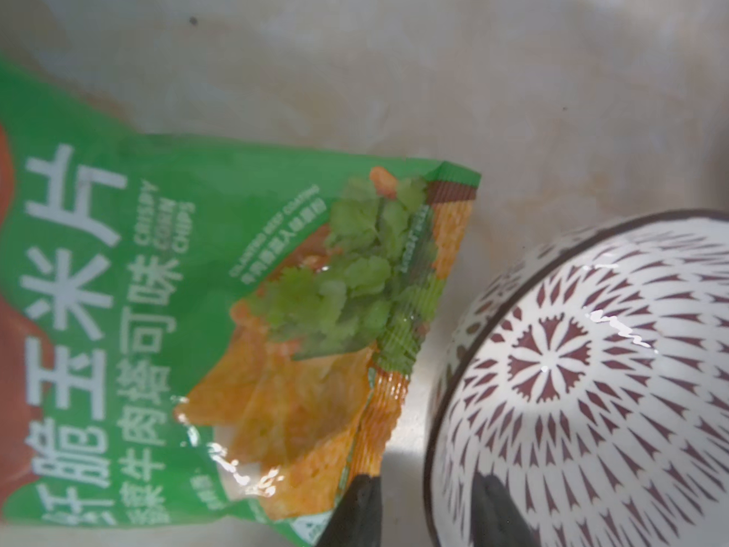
I'd like to know the distance between the spot at pixel (38, 495) and the spot at pixel (427, 362). Report lengths in cm.

11.1 cm

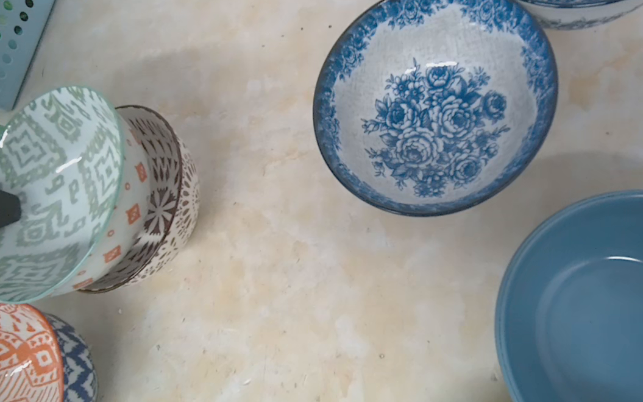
I'd like to know the distance between the spot at pixel (325, 112) and the spot at pixel (551, 377). Report lengths in cm.

16.7 cm

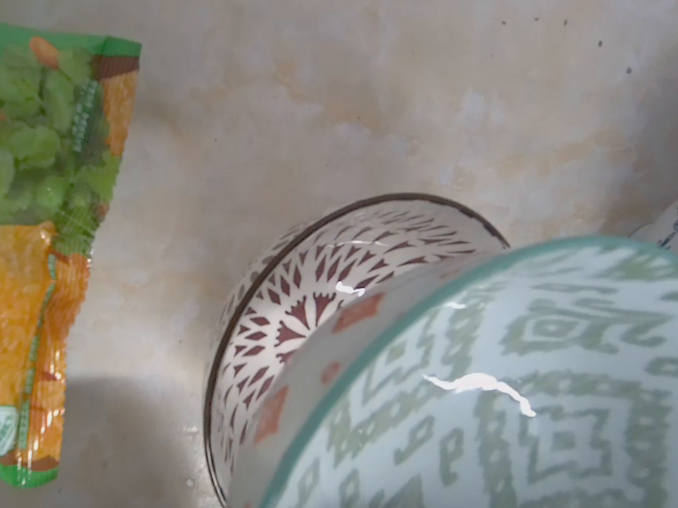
I'd like to know the distance between the spot at pixel (570, 134) and the spot at pixel (166, 340). Report lengths in cm.

20.0 cm

